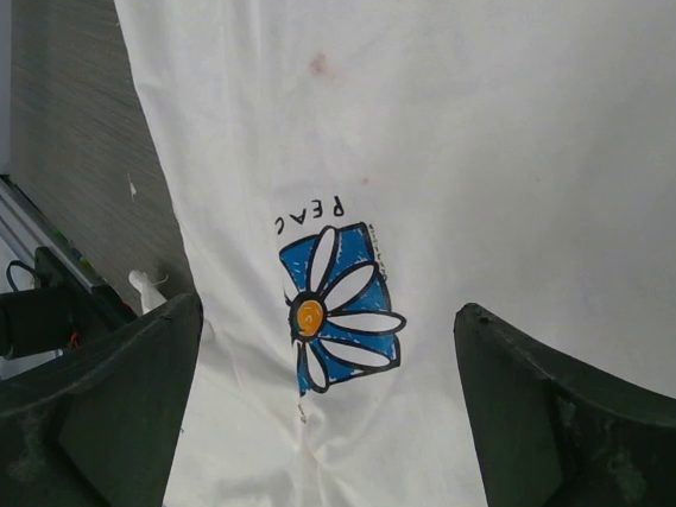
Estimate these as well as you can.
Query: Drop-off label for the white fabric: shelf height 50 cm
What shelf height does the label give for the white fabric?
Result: The label gives a shelf height of 50 cm.
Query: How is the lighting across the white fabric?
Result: The lighting is soft and somewhat dim, giving the white fabric a greyish look.
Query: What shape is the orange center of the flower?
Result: Round
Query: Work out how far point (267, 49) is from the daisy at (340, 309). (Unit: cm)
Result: 14.0 centimeters
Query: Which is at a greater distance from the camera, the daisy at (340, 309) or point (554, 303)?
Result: the daisy at (340, 309)
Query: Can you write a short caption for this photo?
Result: A gripper hovers over white fabric decorated with a flower on a blue background.
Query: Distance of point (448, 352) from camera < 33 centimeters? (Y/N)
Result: Y
